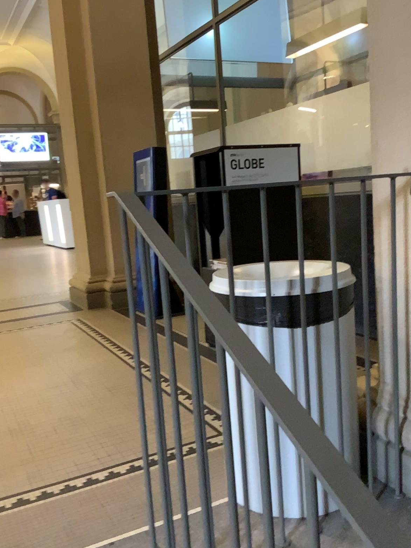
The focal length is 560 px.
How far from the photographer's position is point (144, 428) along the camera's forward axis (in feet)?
4.11

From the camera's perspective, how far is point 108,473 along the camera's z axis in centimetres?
204

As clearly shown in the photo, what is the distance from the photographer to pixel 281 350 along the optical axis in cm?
160

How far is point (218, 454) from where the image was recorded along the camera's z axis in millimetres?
2089

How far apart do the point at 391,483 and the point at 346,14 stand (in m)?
3.19

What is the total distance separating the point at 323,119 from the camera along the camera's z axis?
12.5ft

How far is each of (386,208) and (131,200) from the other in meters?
0.94

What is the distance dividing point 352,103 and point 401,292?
225 cm

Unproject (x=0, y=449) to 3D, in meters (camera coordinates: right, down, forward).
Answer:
(-0.85, 0.73, 2.32)

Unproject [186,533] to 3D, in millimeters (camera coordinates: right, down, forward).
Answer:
(-44, 609, 1313)

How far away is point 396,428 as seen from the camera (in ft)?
5.92

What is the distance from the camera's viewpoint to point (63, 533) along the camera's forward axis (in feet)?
5.55

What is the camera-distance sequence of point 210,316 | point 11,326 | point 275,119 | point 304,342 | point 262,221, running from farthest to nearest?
point 11,326 > point 275,119 > point 262,221 > point 304,342 > point 210,316

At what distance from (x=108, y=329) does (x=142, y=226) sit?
354cm

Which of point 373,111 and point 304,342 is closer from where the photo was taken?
point 304,342

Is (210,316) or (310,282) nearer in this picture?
(210,316)

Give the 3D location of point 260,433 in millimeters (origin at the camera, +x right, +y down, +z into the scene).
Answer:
(149, 436, 1523)

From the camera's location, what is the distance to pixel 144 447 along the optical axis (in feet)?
4.01

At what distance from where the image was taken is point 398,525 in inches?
62.3

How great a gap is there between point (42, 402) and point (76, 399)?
0.56ft

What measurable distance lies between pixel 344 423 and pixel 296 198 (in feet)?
3.25

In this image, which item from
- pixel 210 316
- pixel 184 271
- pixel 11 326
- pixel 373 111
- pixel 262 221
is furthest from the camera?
pixel 11 326

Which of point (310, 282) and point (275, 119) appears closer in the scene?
point (310, 282)
